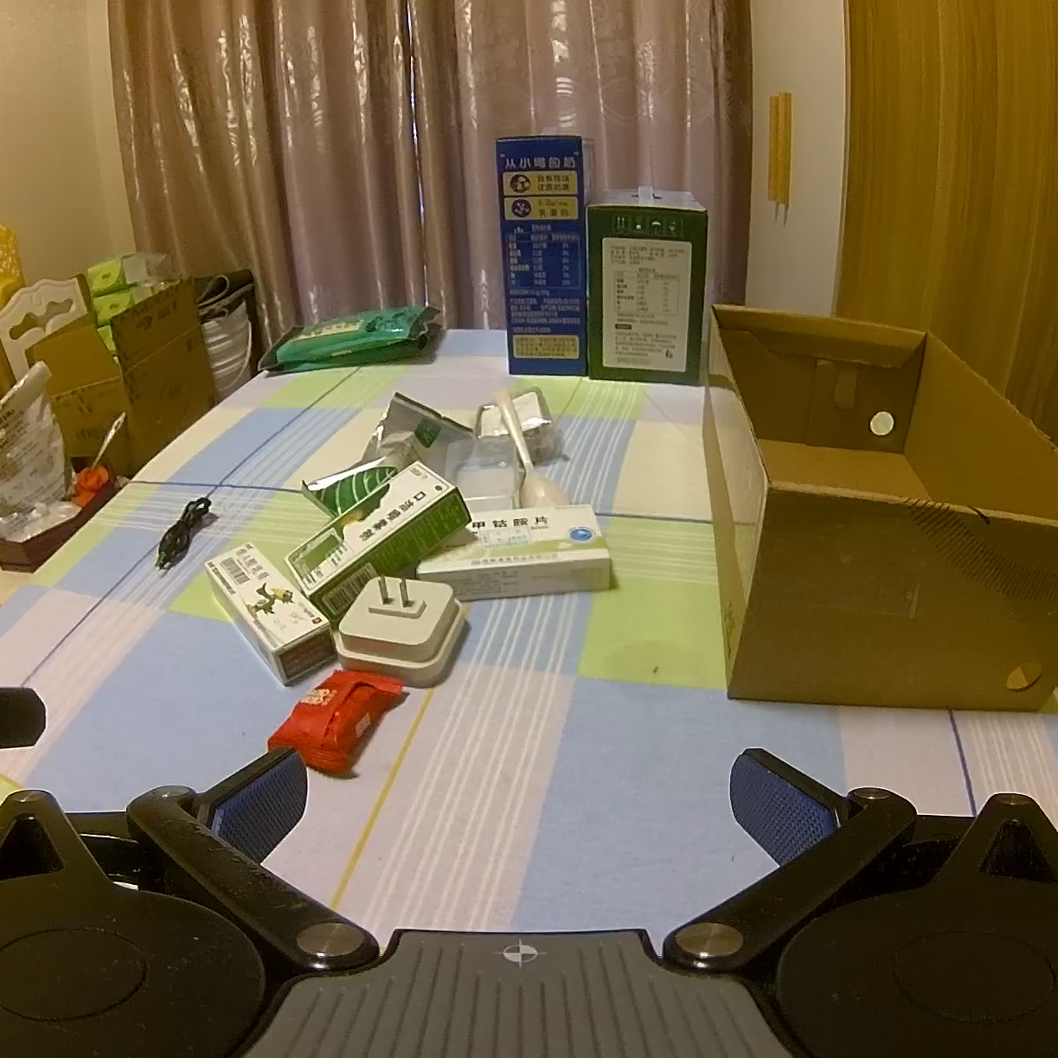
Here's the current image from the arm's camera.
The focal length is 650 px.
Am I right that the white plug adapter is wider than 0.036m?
yes
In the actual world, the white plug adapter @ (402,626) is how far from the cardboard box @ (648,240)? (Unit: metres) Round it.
~0.49m
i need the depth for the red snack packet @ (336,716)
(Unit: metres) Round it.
~0.31m
